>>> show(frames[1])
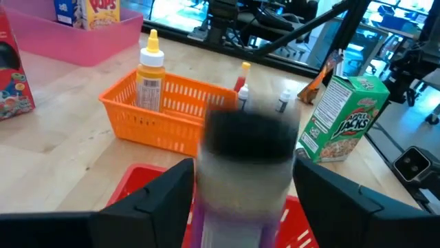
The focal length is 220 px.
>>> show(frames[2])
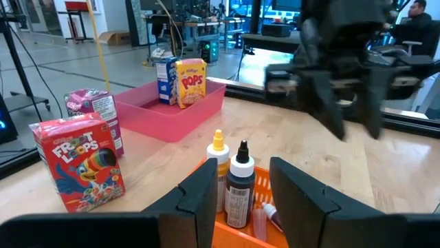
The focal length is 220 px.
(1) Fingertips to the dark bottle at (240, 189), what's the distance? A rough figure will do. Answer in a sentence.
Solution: Distance from the claw tips to the dark bottle at (240, 189) is estimated at 6 inches.
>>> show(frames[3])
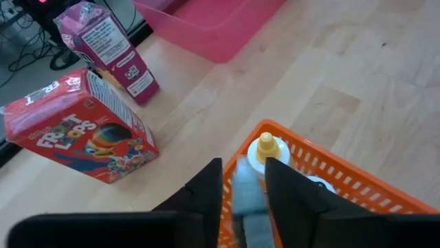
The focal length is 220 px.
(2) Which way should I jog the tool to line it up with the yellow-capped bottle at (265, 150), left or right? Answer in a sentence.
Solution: Relative to my fingers, the yellow-capped bottle at (265, 150) is on my right.
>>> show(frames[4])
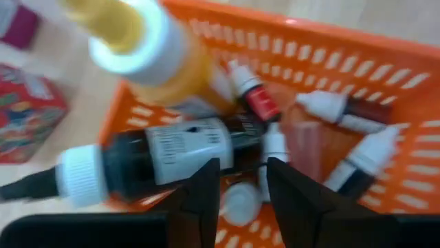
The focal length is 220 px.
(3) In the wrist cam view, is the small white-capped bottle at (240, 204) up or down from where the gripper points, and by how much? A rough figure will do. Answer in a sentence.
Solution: In the eye-in-hand camera, the up/down gap between the gripper's aim and the small white-capped bottle at (240, 204) is 1 inch down.
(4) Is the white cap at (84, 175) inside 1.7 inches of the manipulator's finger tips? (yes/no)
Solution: No
